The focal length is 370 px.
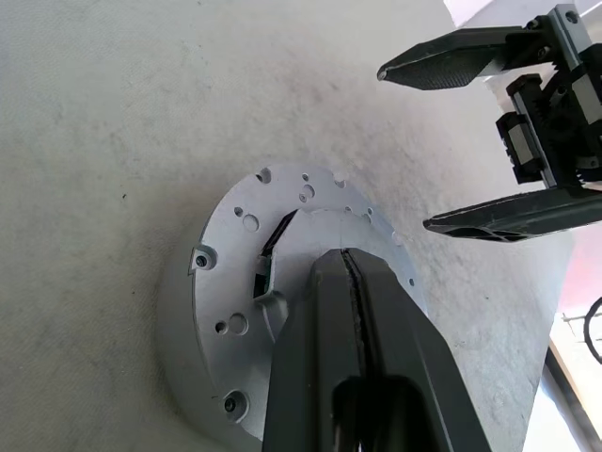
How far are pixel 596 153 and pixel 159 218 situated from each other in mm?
170

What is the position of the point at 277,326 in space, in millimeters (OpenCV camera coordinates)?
(-6, 26, 98)

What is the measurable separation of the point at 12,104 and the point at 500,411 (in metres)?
0.281

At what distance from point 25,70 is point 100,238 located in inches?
2.40

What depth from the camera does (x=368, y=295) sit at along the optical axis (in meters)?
0.072

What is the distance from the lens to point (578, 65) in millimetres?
148

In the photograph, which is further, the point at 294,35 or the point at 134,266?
the point at 294,35

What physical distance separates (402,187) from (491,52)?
0.367 feet

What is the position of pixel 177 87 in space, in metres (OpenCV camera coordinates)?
(-0.053, -0.061, 0.159)

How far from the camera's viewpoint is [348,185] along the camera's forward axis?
5.94 inches

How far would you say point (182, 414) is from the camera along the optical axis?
0.106m

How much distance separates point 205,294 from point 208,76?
0.121 m

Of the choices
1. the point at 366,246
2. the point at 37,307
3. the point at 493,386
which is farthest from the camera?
the point at 493,386

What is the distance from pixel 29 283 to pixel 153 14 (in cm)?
13.1

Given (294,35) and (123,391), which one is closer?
(123,391)

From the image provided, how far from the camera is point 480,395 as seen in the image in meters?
0.213

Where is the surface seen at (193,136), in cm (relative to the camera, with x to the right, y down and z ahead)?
(-4.5, -3.8, 15.4)

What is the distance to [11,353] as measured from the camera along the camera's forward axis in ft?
0.296

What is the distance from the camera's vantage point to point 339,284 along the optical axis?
75mm

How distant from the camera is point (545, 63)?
0.166 meters

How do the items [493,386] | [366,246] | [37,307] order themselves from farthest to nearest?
1. [493,386]
2. [366,246]
3. [37,307]

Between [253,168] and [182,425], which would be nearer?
[182,425]

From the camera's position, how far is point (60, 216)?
0.358 feet
